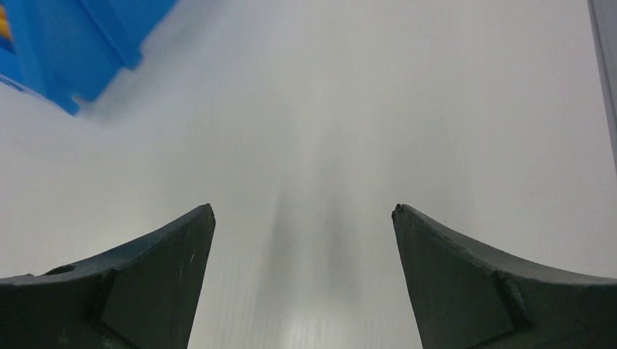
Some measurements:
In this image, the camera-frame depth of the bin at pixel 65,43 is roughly 19.7 cm.
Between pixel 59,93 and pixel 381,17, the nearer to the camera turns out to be pixel 59,93.
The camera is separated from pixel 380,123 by 28.2 cm.
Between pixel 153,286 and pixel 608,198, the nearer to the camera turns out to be pixel 153,286.
